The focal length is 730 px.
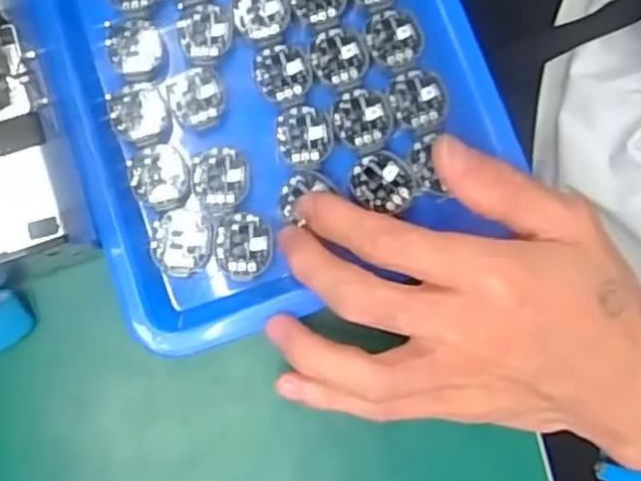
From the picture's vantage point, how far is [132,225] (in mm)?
297

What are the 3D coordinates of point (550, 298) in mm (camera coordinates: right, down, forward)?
(81, 19, 275)

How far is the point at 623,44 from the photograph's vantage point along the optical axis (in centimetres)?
50.3

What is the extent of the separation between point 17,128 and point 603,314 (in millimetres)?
220

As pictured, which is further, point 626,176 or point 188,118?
point 626,176

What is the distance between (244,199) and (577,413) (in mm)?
154

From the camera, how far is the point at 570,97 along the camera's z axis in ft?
1.63

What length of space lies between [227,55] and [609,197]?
11.49 inches

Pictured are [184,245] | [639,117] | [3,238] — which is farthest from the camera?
[639,117]

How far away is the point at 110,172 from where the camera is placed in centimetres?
29.7

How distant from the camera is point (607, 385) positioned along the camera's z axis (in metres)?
0.29

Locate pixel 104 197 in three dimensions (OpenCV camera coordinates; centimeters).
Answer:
(-8.9, -1.8, 29.2)

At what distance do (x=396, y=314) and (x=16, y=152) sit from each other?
0.474 ft

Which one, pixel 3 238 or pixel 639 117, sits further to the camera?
pixel 639 117

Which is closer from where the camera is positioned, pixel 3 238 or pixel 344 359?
pixel 3 238

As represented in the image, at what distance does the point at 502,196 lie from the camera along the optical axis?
277mm

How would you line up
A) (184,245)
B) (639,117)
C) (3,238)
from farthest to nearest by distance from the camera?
(639,117) → (184,245) → (3,238)

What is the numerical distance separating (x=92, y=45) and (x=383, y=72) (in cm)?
12.7

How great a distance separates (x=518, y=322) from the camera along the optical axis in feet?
0.88

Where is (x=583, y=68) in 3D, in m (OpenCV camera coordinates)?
(0.179, -0.120, 0.508)

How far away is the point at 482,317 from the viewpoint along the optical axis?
26.9cm

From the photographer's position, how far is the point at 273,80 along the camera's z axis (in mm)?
311

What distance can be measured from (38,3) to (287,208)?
5.43 inches
